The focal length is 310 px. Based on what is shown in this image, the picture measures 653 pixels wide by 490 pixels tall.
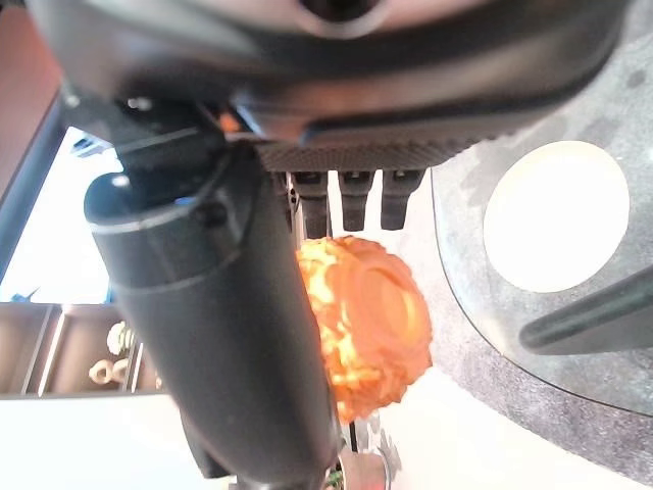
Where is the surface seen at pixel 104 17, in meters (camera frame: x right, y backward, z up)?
(-0.029, -0.042, 0.032)

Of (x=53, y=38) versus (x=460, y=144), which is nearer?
(x=53, y=38)

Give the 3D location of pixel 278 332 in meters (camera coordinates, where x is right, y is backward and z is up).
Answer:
(-0.010, -0.069, -0.017)

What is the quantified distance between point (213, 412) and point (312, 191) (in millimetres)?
95

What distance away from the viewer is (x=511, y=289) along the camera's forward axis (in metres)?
0.456

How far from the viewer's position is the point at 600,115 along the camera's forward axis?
0.351m

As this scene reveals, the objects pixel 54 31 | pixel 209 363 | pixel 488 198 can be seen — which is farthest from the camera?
pixel 488 198

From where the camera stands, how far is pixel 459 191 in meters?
0.574

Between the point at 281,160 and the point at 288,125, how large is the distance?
24 millimetres

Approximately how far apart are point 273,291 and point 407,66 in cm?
4.8

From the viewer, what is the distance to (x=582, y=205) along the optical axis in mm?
354

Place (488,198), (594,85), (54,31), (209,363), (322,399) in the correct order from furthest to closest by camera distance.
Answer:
(488,198) → (594,85) → (322,399) → (209,363) → (54,31)

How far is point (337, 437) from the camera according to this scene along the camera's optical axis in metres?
0.111

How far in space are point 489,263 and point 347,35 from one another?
1.731 ft

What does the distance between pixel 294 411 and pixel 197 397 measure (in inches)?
1.05

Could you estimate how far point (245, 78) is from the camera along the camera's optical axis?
0.050m

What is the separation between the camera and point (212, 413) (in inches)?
2.94

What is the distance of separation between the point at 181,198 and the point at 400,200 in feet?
0.336

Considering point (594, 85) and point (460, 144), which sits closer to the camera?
point (460, 144)

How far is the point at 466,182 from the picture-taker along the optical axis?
0.555 metres

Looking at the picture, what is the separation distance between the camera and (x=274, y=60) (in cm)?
4.7

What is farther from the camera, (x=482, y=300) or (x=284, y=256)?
(x=482, y=300)

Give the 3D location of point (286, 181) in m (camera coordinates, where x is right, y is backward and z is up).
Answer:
(-0.018, -0.158, 0.038)
